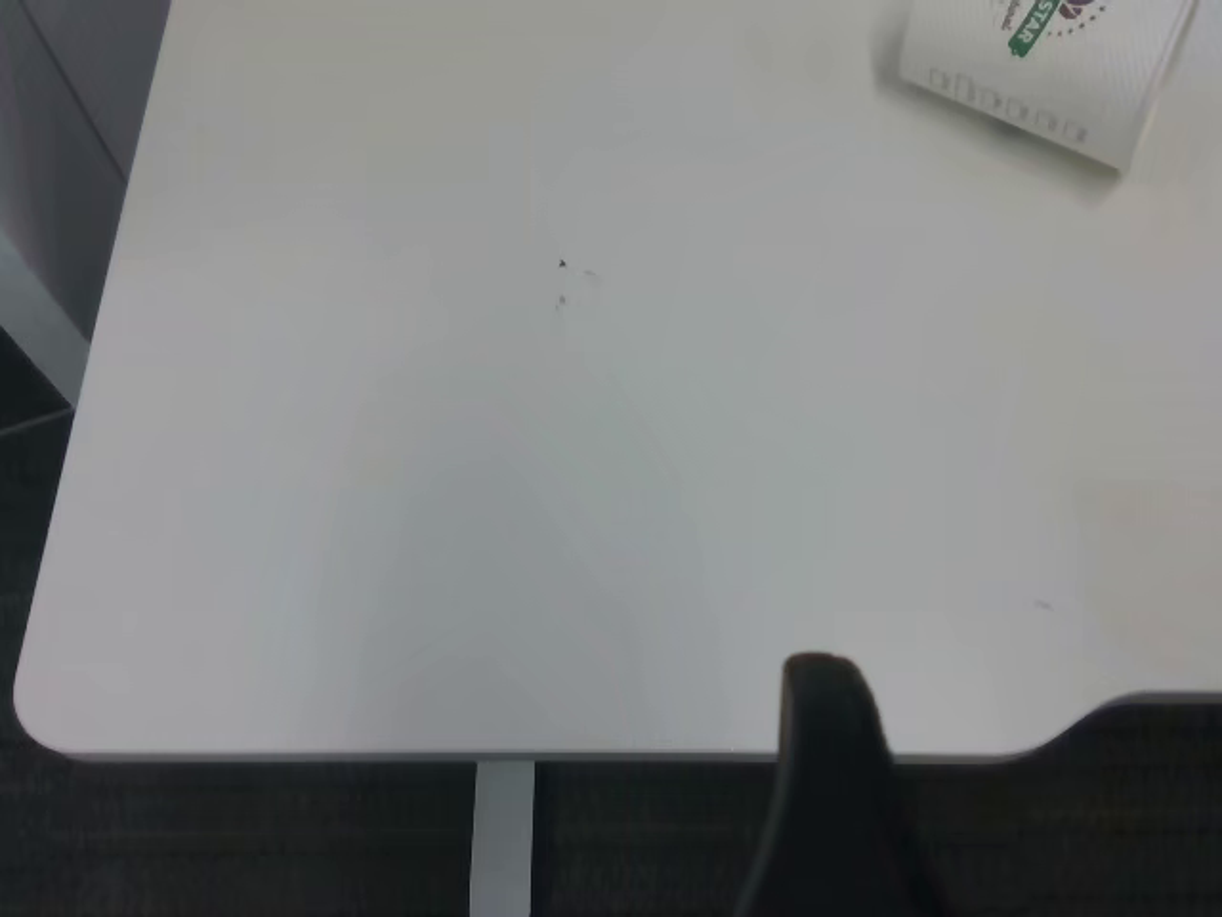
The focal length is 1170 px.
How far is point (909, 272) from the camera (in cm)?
56.4
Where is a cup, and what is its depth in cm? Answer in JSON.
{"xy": [1039, 67], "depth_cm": 53.9}
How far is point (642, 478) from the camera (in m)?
0.522
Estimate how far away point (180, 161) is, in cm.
60.2
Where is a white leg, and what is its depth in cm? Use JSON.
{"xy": [499, 839], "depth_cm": 129.0}
